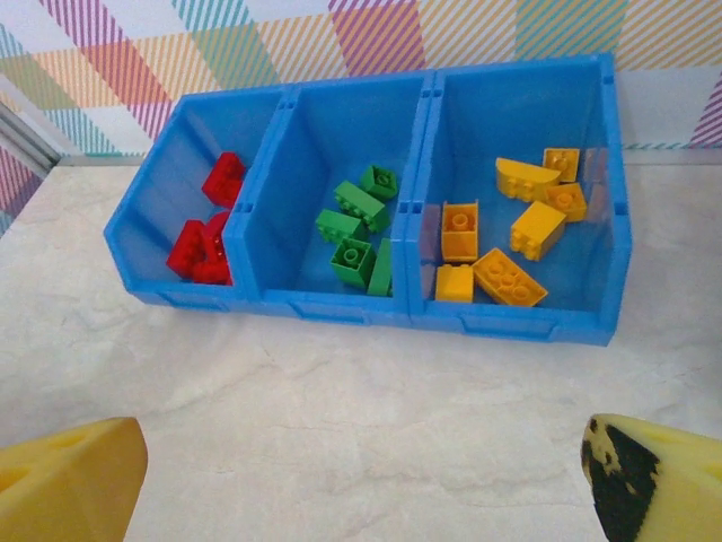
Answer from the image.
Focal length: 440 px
true width of the green lego seen at (352, 262) (centimetres): 3.9
the blue plastic three-compartment bin max extent (centimetres): 45.5
estimated depth of the red lego seen at (221, 186) (centimetres): 55.7
